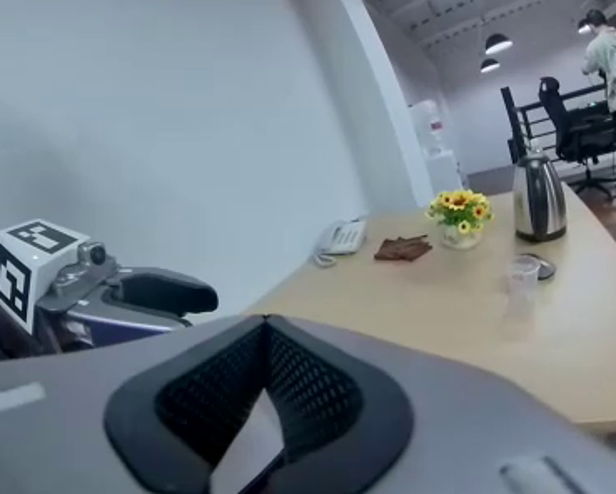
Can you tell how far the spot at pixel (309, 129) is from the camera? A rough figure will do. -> 1160 millimeters
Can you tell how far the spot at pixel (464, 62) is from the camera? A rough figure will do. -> 4247 millimeters
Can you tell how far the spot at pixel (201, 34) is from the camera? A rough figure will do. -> 683 millimeters
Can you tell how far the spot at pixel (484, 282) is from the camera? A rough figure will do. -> 565 millimeters
